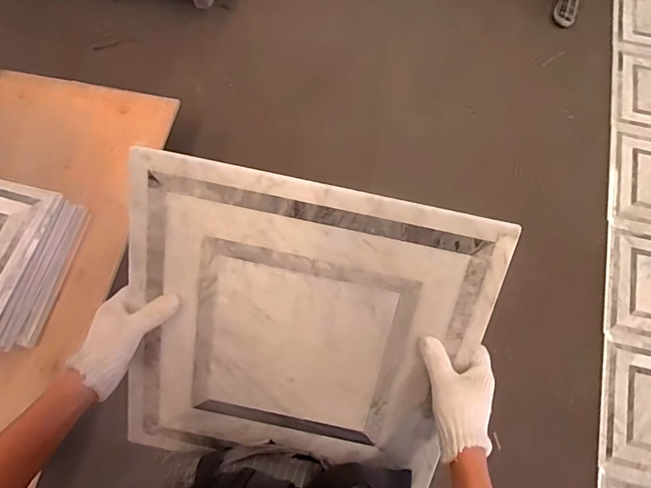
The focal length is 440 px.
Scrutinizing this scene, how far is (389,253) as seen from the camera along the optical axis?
18.08 inches

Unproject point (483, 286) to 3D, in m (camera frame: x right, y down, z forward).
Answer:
(0.168, 0.044, 0.456)

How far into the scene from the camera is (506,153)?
162.1 cm

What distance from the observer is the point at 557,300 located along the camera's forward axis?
144.2 centimetres

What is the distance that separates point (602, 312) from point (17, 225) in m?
1.71

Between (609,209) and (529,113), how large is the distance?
1.506 ft

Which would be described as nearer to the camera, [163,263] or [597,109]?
[163,263]

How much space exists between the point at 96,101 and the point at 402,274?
144.0cm

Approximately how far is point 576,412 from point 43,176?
1800mm

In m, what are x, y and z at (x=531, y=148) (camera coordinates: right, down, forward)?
(0.780, -0.361, 1.603)

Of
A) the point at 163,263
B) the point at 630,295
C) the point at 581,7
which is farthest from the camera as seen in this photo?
the point at 581,7

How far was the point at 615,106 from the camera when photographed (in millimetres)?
1594

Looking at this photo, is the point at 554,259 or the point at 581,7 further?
the point at 581,7

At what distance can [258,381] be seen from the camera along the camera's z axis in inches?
21.79

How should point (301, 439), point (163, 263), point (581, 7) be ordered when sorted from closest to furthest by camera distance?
point (163, 263), point (301, 439), point (581, 7)

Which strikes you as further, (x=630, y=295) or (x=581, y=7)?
(x=581, y=7)

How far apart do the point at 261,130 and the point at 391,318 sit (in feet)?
4.78

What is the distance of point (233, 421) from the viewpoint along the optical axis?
0.58 metres

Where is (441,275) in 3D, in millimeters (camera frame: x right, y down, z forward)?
(123, 33, 457)

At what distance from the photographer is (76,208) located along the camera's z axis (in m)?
1.33

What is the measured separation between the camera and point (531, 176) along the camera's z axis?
1.57 m

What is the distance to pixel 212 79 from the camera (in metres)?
1.68

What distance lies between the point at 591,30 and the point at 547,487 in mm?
1717
